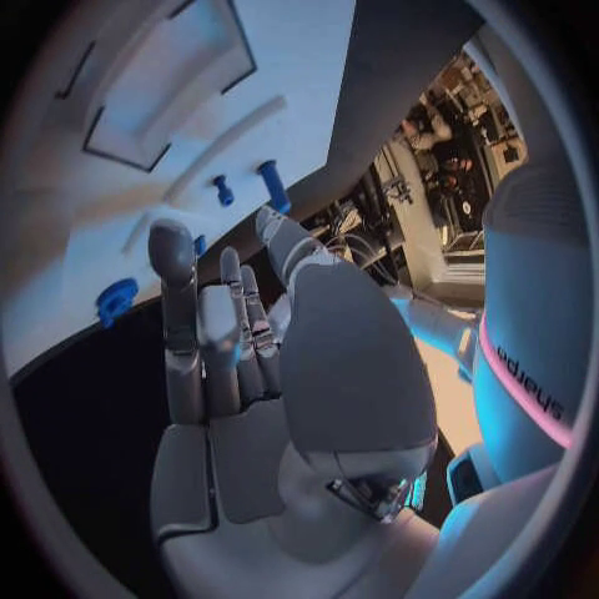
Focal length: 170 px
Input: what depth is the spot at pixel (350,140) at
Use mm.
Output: 195 mm
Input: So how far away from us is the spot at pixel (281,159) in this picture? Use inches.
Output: 6.3 in
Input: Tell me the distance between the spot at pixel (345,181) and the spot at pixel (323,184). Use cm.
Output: 11.3 cm
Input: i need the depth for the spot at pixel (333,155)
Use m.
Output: 0.222 m
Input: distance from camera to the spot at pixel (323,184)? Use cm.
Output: 33.3 cm
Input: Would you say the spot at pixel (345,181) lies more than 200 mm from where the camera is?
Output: yes
